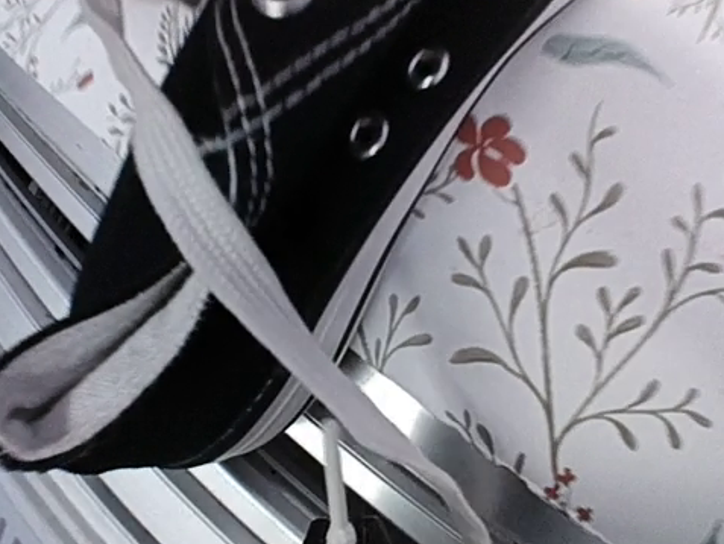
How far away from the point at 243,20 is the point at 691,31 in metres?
0.11

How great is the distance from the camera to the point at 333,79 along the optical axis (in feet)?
0.23

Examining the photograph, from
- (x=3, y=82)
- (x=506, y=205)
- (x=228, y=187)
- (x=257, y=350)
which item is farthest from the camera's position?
(x=3, y=82)

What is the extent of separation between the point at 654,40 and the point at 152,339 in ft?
0.42

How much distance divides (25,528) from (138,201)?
0.482ft

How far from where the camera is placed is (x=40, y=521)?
0.15 meters

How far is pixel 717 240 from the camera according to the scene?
99 millimetres

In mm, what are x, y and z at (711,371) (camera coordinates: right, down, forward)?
(80, 22, 98)

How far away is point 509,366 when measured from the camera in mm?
112

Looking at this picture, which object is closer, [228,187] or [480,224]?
[228,187]

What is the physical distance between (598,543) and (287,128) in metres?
0.11

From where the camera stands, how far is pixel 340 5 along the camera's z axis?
68 millimetres

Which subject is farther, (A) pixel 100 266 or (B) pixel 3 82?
(B) pixel 3 82

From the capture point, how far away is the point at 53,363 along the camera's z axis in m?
0.08

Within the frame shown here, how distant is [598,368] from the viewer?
106 mm

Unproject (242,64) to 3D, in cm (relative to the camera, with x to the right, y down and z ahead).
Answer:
(-1.6, -2.9, 6.7)

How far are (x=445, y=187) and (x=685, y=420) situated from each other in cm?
7.8

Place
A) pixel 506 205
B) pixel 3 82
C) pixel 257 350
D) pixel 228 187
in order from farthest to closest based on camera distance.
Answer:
pixel 3 82 → pixel 506 205 → pixel 257 350 → pixel 228 187

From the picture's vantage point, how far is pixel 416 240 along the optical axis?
0.12 metres

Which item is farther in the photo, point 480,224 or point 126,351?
point 480,224

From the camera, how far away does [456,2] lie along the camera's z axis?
0.268 feet

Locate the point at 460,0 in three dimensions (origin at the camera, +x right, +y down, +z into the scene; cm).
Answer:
(1.8, -4.8, 8.2)
